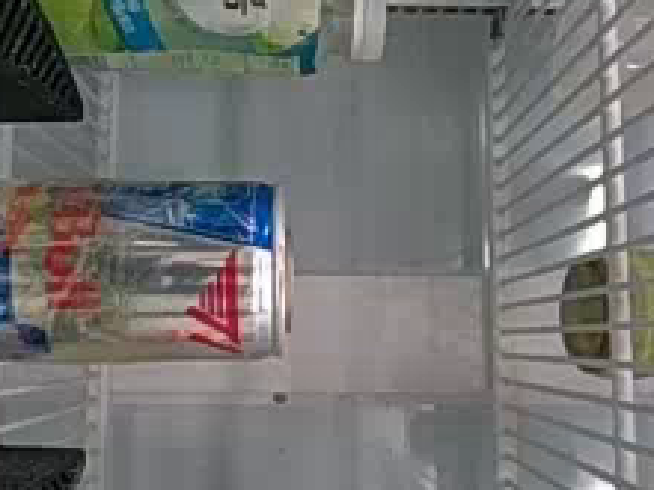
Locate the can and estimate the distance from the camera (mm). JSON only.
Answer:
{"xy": [37, 271], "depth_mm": 164}

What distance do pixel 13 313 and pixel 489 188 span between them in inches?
14.49

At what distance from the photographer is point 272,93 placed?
485mm

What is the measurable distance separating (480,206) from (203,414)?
249 millimetres

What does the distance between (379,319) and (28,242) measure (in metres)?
0.317

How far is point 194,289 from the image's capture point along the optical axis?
16.8 centimetres

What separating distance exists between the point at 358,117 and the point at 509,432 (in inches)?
9.71

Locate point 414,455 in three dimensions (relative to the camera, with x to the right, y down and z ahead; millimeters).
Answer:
(62, 150, 451)

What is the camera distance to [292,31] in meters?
0.322

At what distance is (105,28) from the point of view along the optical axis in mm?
319

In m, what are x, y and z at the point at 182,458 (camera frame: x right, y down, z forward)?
(-0.102, 0.152, 0.448)

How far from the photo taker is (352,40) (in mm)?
333

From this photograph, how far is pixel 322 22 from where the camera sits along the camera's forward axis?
326mm

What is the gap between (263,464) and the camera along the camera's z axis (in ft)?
1.472

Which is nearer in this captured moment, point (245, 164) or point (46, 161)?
point (46, 161)

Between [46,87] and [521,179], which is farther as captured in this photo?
[521,179]

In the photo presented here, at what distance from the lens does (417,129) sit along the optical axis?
0.482m
